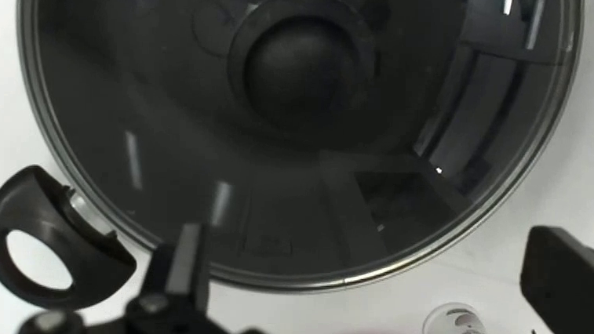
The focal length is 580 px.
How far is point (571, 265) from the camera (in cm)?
13.8
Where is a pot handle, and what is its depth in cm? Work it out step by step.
Position in the image: (30, 208)
Edges: (7, 288), (81, 217)
Apparent span = √((81 - 7)² + (288 - 217)²) = 103 px
Physical span ≈ 5.2 cm
Depth = focal length × physical span / apparent span = 580 × 5.2 / 103 = 29.3 cm
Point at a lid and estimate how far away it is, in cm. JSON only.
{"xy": [371, 128], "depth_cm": 35.8}
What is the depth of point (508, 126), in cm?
28.9
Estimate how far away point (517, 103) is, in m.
0.287
